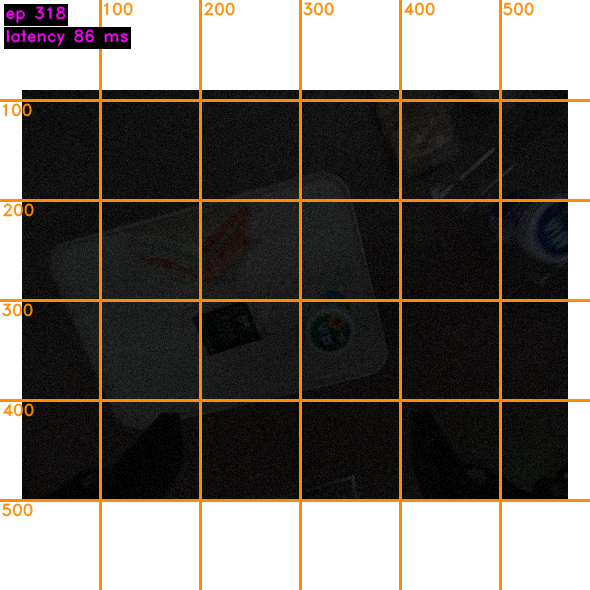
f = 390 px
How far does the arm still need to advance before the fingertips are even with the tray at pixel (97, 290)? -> 34 cm
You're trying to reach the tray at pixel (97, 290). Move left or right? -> Left
